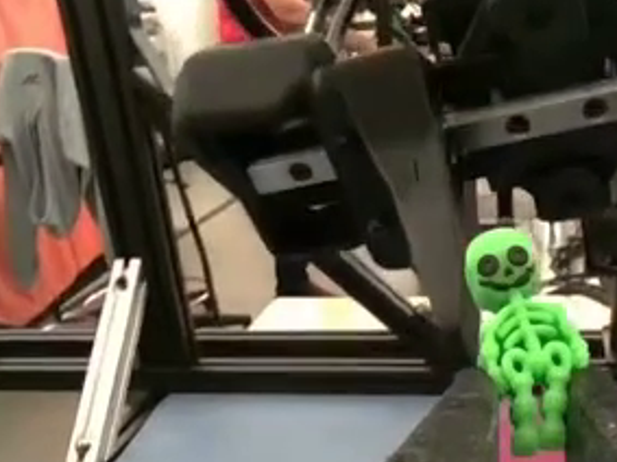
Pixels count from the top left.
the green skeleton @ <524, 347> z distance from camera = 3.9 inches.
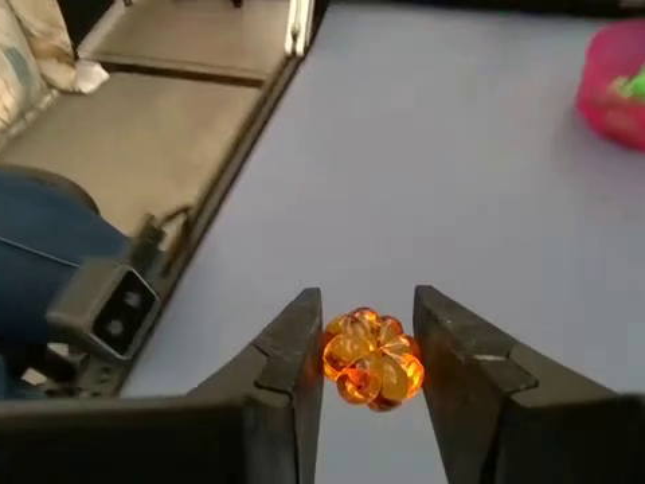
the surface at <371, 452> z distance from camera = 8.9 inches.
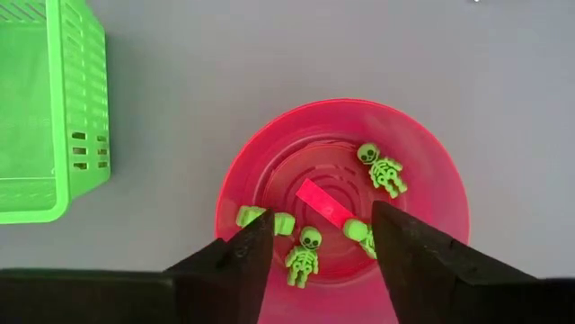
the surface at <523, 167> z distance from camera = 7.4 inches.
